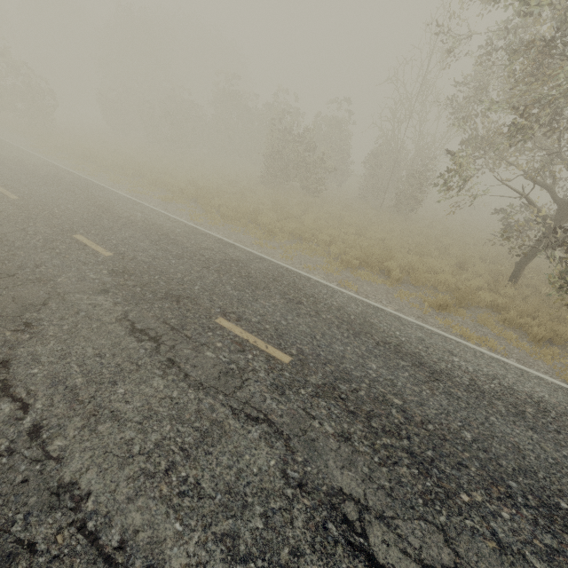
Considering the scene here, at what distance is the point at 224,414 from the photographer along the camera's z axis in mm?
3709

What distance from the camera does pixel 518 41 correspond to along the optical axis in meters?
6.45

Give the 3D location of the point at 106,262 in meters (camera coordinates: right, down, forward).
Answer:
(-4.05, -0.50, 6.50)

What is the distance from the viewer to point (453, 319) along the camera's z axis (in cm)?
802

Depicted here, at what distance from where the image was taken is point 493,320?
27.7ft

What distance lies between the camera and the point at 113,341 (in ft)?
14.6

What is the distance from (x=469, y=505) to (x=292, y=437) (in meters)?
2.15

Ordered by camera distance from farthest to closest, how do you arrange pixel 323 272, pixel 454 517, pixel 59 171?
pixel 59 171, pixel 323 272, pixel 454 517

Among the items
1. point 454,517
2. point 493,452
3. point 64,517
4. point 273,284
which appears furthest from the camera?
point 273,284

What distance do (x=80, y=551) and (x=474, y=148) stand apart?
1491cm

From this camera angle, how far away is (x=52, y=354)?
4055 mm

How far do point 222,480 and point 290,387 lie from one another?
61.8 inches

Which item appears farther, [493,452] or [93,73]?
[93,73]

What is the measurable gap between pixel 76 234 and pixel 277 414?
23.3ft

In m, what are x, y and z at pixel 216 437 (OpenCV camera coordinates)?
(-0.82, 1.85, 3.44)

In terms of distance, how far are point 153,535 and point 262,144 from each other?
99.1 ft

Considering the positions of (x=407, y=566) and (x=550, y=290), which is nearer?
(x=407, y=566)

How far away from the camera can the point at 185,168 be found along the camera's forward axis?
19953mm

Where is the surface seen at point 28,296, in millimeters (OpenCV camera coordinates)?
(-4496, 227, 5004)

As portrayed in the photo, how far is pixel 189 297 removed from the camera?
588 cm

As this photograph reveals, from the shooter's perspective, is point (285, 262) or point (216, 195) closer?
point (285, 262)

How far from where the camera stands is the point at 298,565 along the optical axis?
256 centimetres

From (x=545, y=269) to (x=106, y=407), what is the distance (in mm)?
18780
